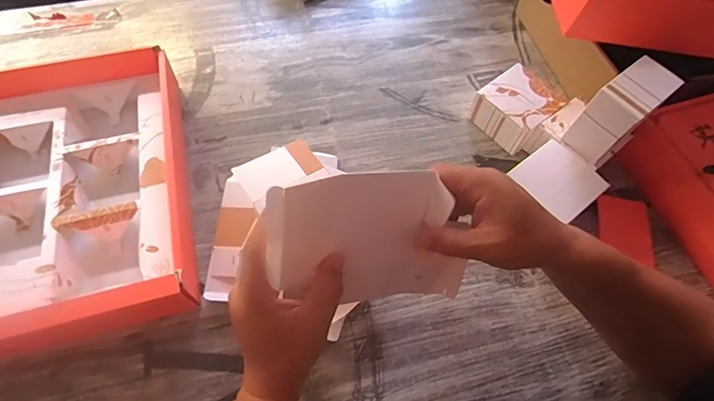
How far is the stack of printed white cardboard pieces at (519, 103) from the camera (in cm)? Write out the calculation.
Edges: (485, 133), (540, 79)
True size: about 10.5 cm
Size in the image = sqrt((540 - 485)^2 + (133 - 79)^2) = 77 px
Focal length: about 410 px
Depth = focal length * true size / size in the image = 410 * 10.5 / 77 = 55.9 cm
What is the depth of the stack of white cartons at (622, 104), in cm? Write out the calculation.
Edges: (572, 150), (663, 66)
True size: about 14.1 cm
Size in the image = sqrt((663 - 572)^2 + (150 - 66)^2) = 124 px
Depth = focal length * true size / size in the image = 410 * 14.1 / 124 = 46.6 cm
